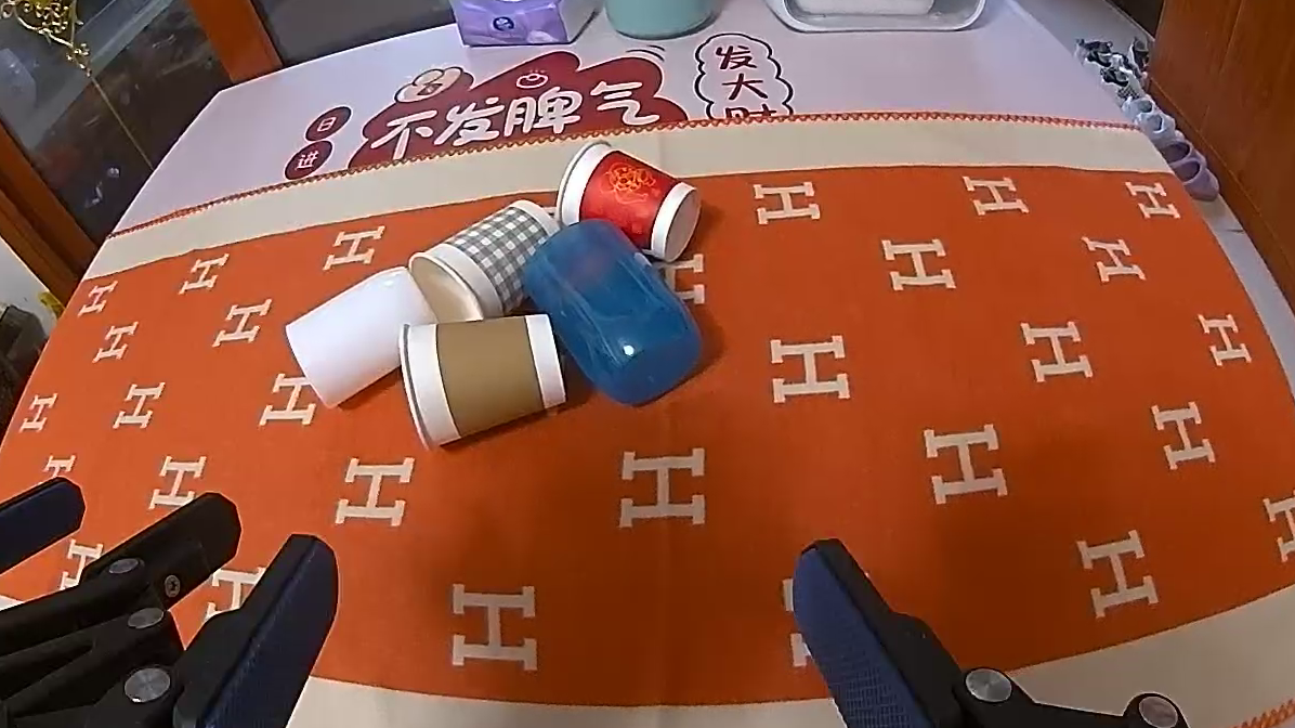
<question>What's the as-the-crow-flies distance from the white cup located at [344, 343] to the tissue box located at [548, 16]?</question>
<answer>46.0 cm</answer>
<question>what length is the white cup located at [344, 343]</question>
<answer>9.3 cm</answer>
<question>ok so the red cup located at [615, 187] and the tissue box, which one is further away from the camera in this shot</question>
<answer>the tissue box</answer>
